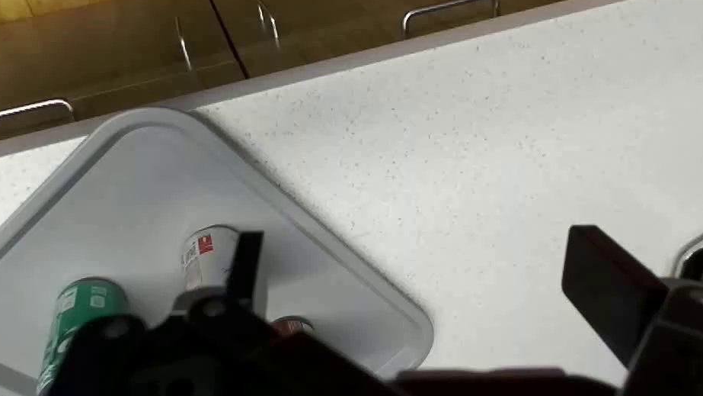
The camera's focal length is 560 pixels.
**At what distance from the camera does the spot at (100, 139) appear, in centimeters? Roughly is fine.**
It's about 39 cm away.

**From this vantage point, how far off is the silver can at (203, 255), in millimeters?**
Roughly 432 mm.

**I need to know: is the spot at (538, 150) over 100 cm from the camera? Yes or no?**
no

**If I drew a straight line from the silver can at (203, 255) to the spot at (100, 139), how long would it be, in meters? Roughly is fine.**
My estimate is 0.12 m.

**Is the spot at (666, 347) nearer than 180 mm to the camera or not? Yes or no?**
yes

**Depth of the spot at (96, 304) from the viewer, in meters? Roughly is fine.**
Approximately 0.43 m.

